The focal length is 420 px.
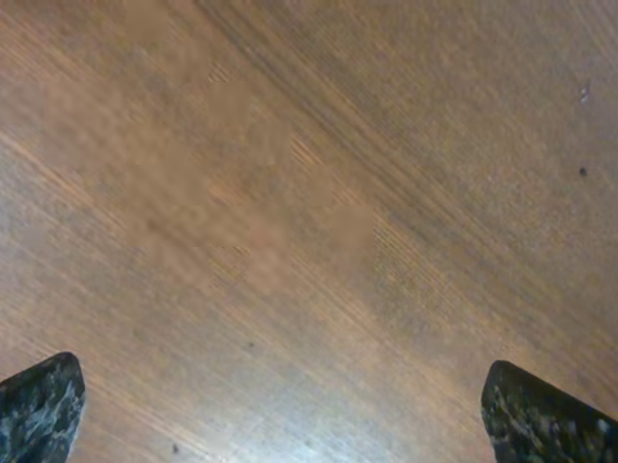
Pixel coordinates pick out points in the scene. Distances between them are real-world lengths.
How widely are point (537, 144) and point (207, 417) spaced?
0.256 meters

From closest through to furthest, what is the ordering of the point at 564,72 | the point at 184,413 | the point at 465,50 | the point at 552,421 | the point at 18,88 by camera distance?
1. the point at 552,421
2. the point at 18,88
3. the point at 184,413
4. the point at 465,50
5. the point at 564,72

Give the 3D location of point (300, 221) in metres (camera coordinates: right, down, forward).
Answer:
(-0.005, -0.005, 0.229)

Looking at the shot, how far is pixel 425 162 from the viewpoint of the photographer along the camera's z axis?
0.247 m

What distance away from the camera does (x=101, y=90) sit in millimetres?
196

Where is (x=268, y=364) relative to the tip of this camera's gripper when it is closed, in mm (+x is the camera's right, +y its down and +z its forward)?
(-18, 40, 136)

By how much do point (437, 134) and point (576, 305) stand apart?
155mm

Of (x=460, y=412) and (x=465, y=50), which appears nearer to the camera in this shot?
(x=465, y=50)

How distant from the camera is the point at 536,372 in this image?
0.283 meters

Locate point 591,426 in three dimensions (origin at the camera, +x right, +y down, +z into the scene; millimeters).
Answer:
(45, 31, 68)

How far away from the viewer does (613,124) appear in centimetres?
28.2

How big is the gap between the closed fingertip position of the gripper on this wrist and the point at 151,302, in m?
0.139

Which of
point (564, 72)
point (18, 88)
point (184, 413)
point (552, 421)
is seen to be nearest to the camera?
point (552, 421)

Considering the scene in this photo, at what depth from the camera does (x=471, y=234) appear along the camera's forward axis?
0.259 m

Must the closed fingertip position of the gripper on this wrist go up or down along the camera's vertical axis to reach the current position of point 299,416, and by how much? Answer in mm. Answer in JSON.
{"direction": "down", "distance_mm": 72}

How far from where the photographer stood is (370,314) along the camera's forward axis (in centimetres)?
24.5

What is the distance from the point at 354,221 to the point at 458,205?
0.068m

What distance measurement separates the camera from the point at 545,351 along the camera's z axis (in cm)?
28.3

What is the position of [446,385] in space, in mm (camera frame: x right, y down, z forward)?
(86, 96, 264)

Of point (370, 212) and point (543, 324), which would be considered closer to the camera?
point (370, 212)

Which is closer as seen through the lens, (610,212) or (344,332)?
(344,332)

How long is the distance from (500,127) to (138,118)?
0.683ft

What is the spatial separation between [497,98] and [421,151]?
0.198 feet

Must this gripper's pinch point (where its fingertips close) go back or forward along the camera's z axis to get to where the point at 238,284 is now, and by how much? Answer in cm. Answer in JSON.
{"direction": "forward", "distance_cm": 12.8}

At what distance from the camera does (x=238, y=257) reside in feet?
0.726

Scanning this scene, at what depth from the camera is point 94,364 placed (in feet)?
0.676

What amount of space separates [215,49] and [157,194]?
0.079 m
